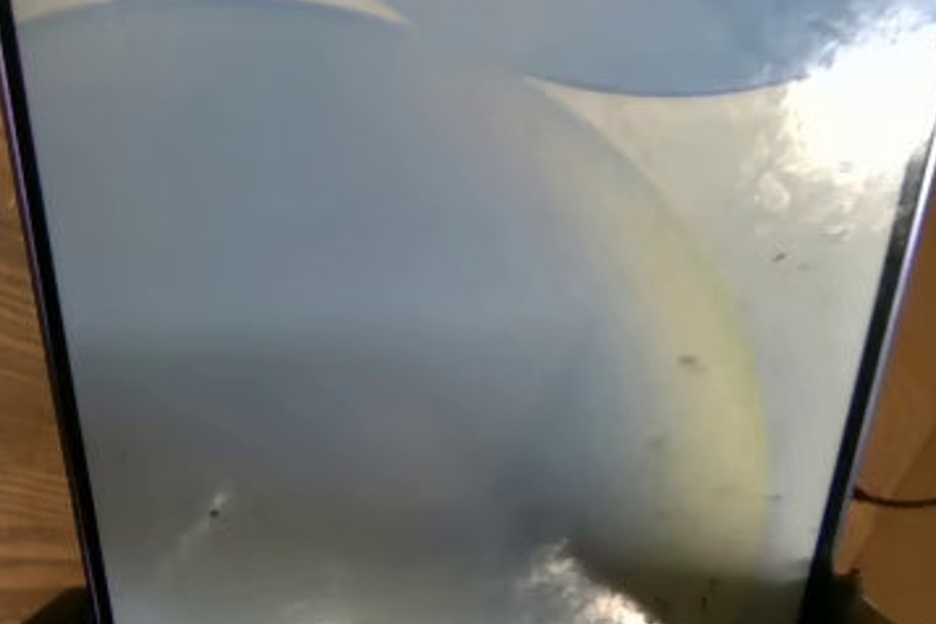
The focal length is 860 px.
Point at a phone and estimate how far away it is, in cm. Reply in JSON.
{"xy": [475, 124], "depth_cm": 6.8}
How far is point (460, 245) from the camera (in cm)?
7.2
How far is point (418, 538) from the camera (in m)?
0.086
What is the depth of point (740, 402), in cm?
7.9
